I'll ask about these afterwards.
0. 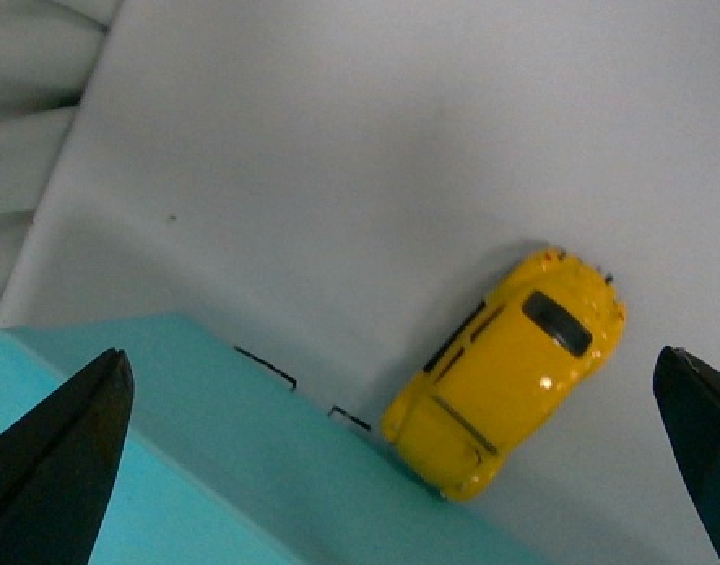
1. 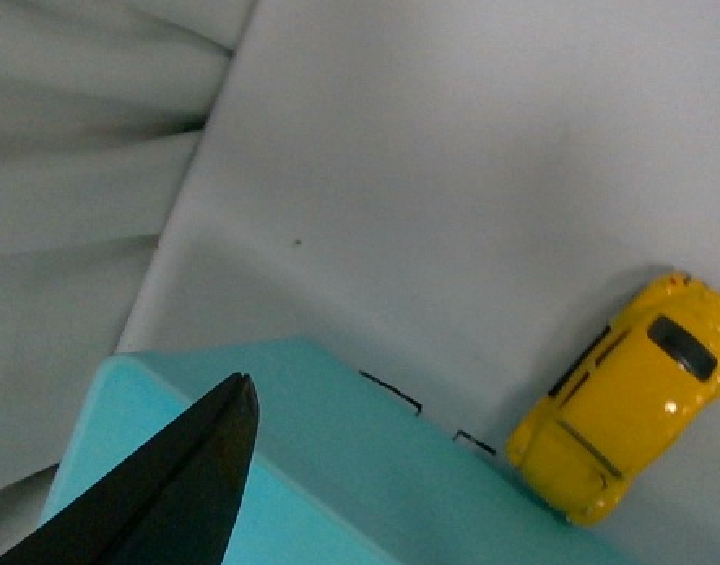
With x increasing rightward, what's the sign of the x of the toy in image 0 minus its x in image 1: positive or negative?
Negative

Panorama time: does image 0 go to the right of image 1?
Yes

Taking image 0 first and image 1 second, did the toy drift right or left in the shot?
Right

